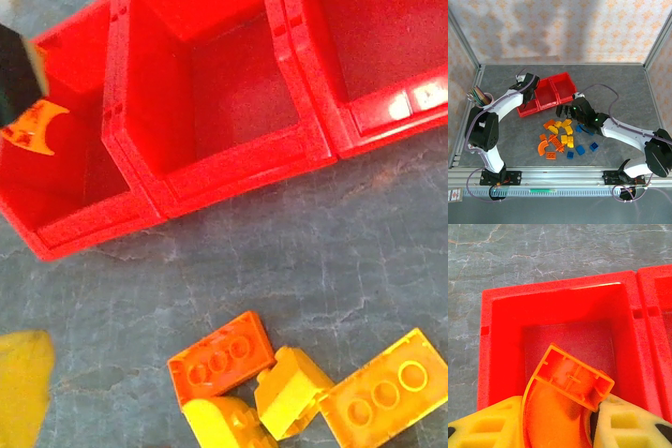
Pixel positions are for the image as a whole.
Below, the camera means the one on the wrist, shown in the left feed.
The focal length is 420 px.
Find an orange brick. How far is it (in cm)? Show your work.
Location: (219, 358)
Edges: (205, 337), (234, 386)
Size in pixels = √((234 - 205)² + (386 - 337)²) = 57 px
Physical size ≈ 3.4 cm
Distance from the camera = focal length · physical size / size in pixels = 420 · 3.4 / 57 = 25.1 cm
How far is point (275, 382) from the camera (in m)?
0.213
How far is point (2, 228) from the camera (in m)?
0.412
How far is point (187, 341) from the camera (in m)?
0.272
